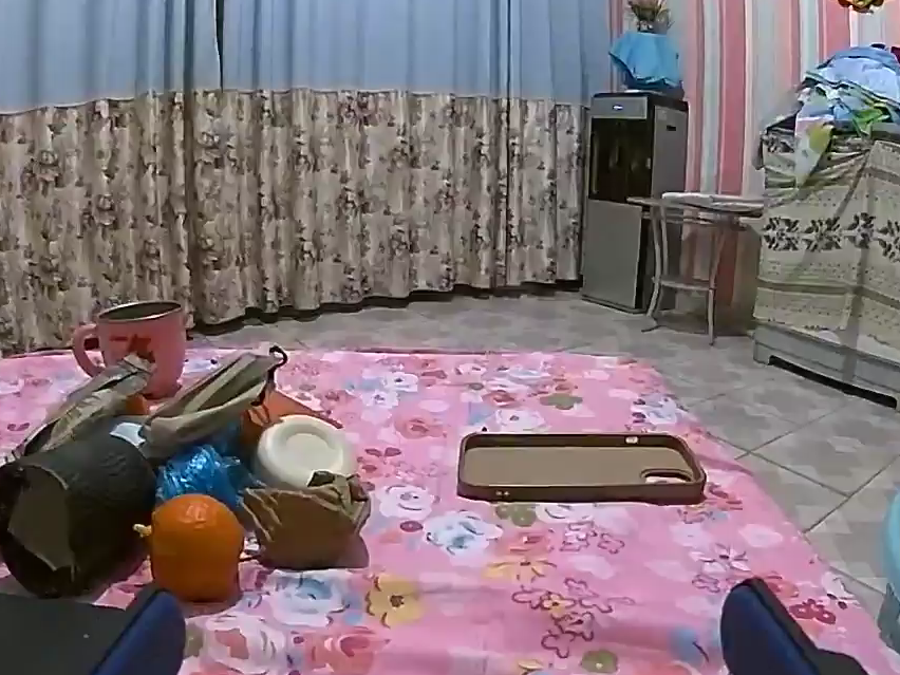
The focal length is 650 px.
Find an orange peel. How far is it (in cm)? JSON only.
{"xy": [198, 545], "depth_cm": 25.5}
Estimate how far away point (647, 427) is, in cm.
44.5
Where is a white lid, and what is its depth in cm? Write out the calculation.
Pixel: (300, 448)
Edge pixels: (255, 452), (352, 452)
Size in pixels = 352 - 255 = 97 px
Real size: about 5.6 cm
Depth = focal length * real size / size in pixels = 650 * 5.6 / 97 = 37.5 cm
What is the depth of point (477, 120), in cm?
275.8
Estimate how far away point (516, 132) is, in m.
2.847
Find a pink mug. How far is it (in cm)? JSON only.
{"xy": [134, 333], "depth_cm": 47.4}
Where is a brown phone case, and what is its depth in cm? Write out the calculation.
Pixel: (578, 465)
Edge pixels: (456, 467), (703, 468)
Size in pixels = sqrt((703 - 456)^2 + (468 - 467)^2) = 247 px
Real size: about 15.5 cm
Depth = focal length * real size / size in pixels = 650 * 15.5 / 247 = 40.8 cm
